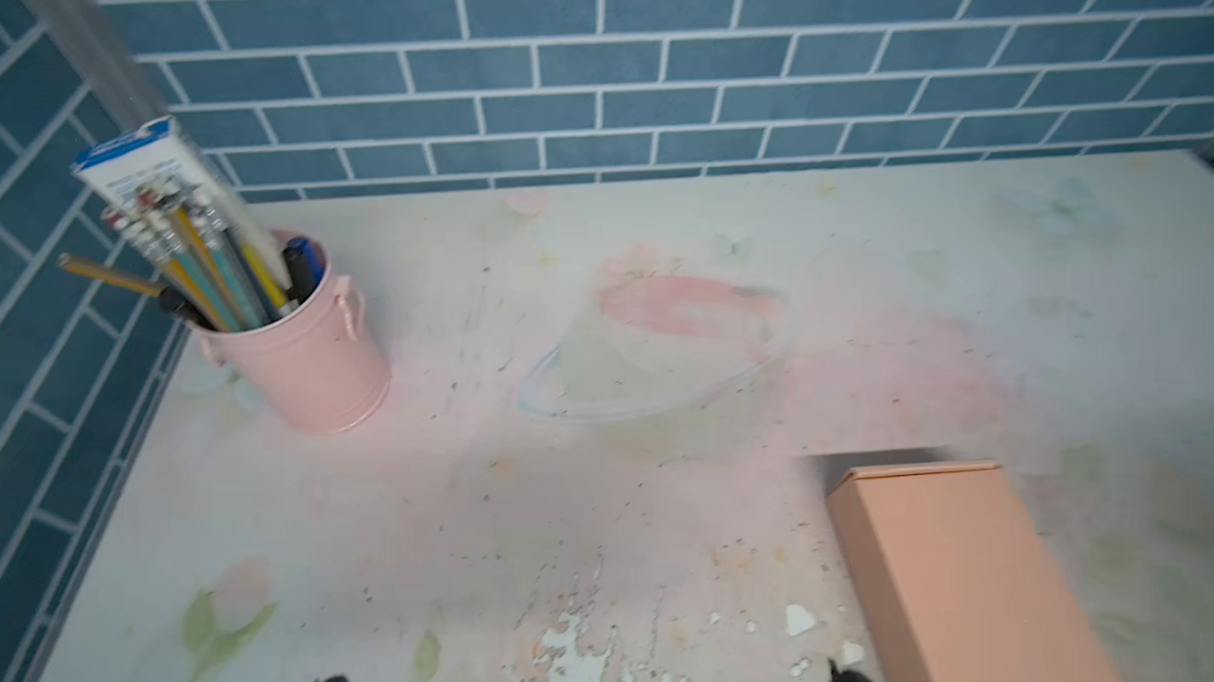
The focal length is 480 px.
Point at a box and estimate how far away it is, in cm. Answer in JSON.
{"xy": [996, 664], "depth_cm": 26.8}
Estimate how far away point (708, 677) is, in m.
0.307
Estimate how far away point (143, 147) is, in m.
0.245
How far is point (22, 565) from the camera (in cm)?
35.7
